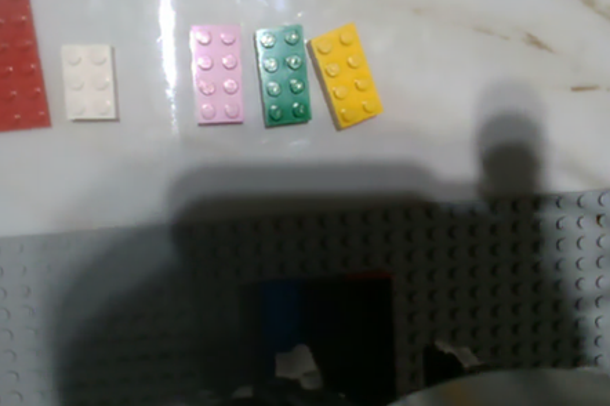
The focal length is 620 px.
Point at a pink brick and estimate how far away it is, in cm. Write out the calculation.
Location: (215, 43)
Opposite edges: (215, 26), (219, 124)
Apparent size = sqrt((219 - 215)**2 + (124 - 26)**2) = 98 px
True size ~ 3.3 cm
Depth = focal length * true size / apparent size = 620 * 3.3 / 98 = 20.9 cm
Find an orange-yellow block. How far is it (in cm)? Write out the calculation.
Location: (336, 47)
Opposite edges: (330, 31), (360, 120)
Apparent size = sqrt((360 - 330)**2 + (120 - 31)**2) = 94 px
True size ~ 3.2 cm
Depth = focal length * true size / apparent size = 620 * 3.2 / 94 = 21.1 cm
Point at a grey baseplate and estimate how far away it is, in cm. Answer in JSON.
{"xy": [4, 347], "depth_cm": 22.8}
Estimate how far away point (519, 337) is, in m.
0.242
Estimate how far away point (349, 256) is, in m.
0.232
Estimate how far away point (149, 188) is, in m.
0.223
